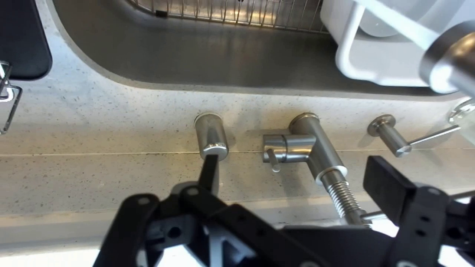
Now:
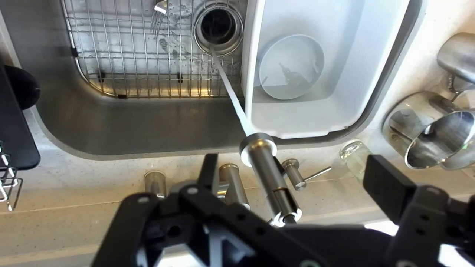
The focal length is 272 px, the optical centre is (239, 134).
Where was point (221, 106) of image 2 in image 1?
[288, 42]
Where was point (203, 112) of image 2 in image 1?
[266, 46]
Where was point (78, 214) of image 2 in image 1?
[102, 165]
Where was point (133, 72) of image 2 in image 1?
out of view
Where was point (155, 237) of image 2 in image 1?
on the gripper
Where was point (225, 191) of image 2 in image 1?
[308, 149]
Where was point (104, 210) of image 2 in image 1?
[136, 163]
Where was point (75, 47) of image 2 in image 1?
out of view
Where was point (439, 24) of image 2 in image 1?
out of view
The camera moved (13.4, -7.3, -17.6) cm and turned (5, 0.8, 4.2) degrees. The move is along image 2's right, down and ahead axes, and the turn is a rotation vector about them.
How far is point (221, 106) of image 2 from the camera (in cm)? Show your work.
Same point in image 1: (288, 42)
Lens distortion: small
Without the rotation = (288, 42) rotated by (-5, -0.8, -4.2) degrees = (277, 65)
Disparity in x = 277 - 221 = 56 px
Pixels from centre = 277 - 239 = 38 px
Depth = (focal length · move right - pixels from centre · move ahead) / disparity = (272 · 13.4 - 38 · (-17.6)) / 56 = (3644.8 - (-668.8)) / 56 = 4313.6 / 56 = 77.0 cm
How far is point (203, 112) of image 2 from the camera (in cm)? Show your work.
Same point in image 1: (266, 46)
Lens distortion: small
Without the rotation = (266, 46) rotated by (-5, -0.8, -4.2) degrees = (256, 70)
Disparity in x = 256 - 203 = 53 px
Pixels from centre = 256 - 239 = 17 px
Depth = (focal length · move right - pixels from centre · move ahead) / disparity = (272 · 13.4 - 17 · (-17.6)) / 53 = (3644.8 - (-299.2)) / 53 = 3944 / 53 = 74.4 cm
